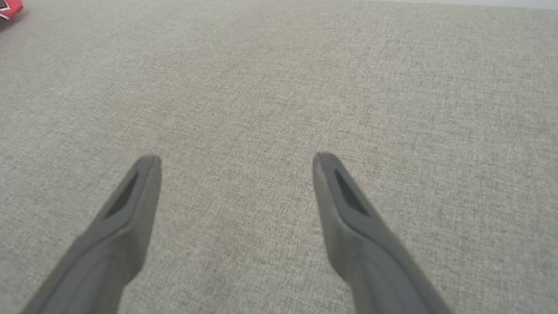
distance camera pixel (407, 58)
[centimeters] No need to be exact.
24

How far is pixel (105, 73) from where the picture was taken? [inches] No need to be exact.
11

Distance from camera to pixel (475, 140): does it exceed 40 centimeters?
no

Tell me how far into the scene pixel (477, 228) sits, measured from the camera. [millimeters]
151

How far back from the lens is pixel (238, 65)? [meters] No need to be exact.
0.25

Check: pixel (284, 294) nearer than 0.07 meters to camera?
no

